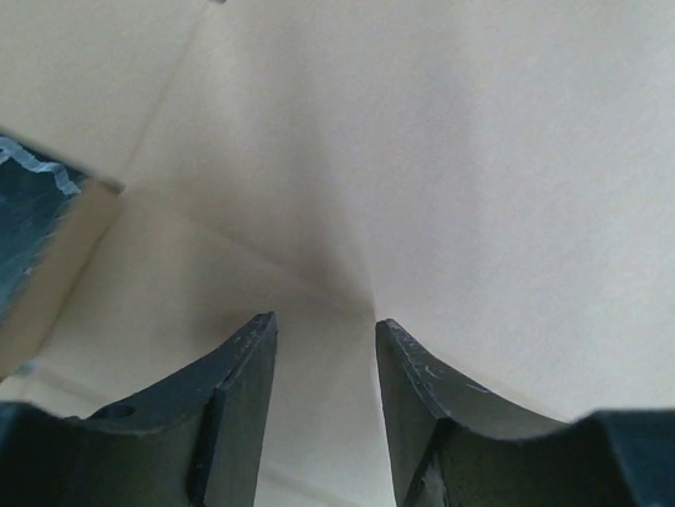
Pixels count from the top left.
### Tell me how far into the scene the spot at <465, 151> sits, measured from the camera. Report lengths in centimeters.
About 17.4 cm

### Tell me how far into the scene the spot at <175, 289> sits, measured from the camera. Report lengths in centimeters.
About 14.9 cm

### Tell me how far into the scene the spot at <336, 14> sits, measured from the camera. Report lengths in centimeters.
About 16.3 cm

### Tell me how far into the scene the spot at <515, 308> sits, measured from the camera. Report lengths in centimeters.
About 17.8 cm

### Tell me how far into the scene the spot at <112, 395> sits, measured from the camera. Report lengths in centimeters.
About 14.3 cm

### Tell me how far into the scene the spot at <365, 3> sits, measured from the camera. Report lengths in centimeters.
About 16.6 cm

